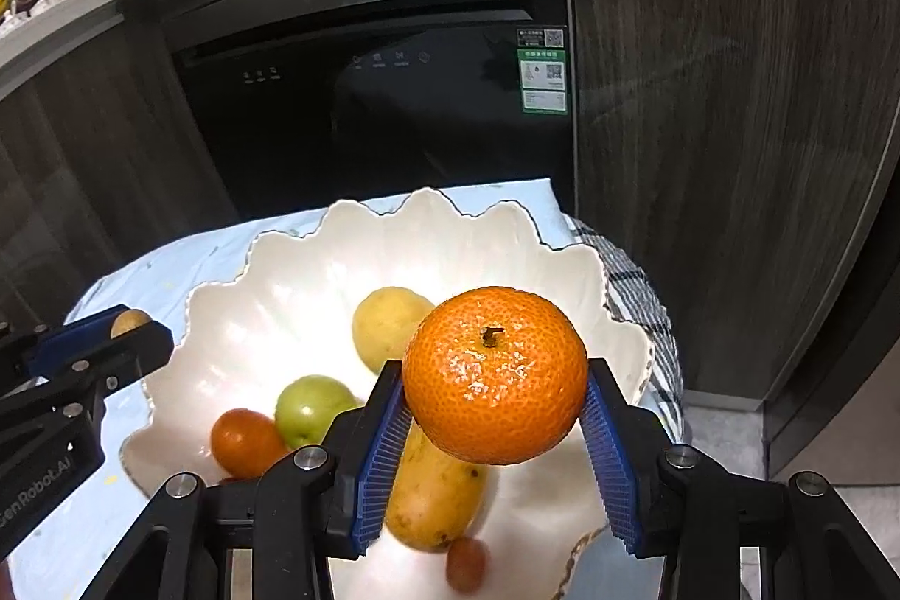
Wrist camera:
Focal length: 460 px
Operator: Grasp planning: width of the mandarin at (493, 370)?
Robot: Probably around 43 millimetres.
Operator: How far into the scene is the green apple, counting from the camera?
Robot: Roughly 208 millimetres from the viewpoint.
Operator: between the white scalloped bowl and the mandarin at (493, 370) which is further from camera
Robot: I'd go with the white scalloped bowl.
